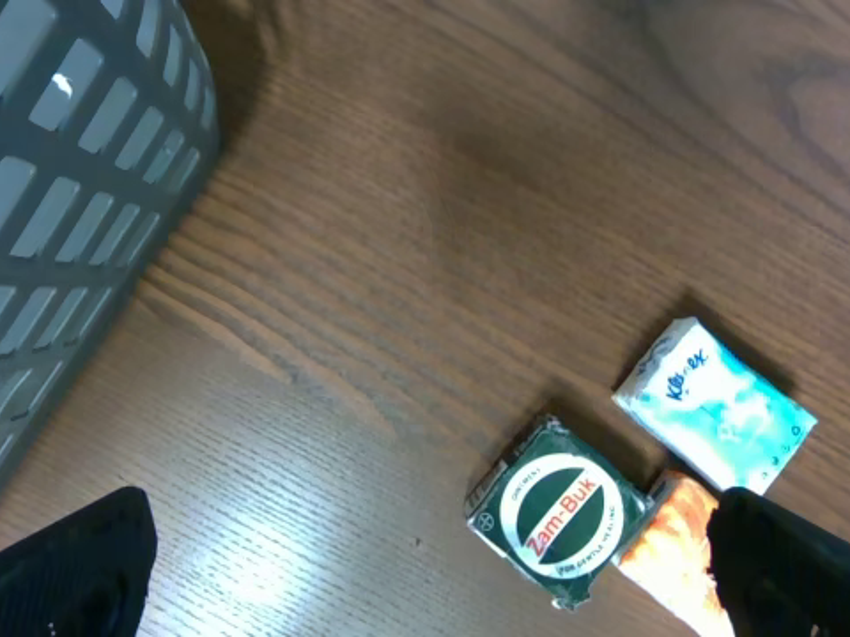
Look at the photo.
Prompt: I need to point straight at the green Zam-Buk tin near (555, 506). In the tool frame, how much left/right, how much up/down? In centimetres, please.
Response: Right by 5.8 cm and down by 11.9 cm.

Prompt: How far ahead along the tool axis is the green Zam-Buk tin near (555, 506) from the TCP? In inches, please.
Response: 5.0 in.

